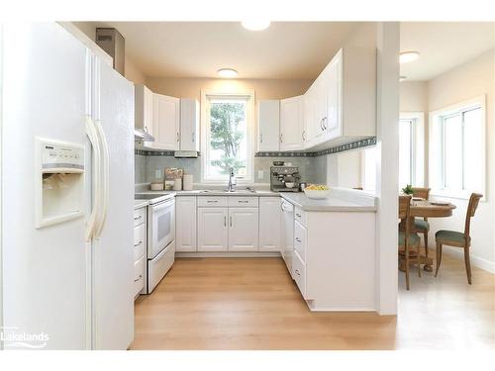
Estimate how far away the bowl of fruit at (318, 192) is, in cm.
292.4
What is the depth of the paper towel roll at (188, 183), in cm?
425.0
